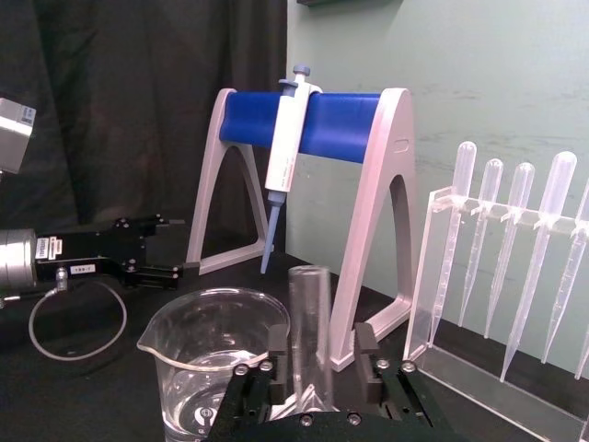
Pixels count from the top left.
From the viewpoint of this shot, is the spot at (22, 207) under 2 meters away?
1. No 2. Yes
2.

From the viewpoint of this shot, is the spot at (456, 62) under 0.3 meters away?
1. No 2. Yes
1.

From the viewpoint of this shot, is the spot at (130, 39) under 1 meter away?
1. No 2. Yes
2.

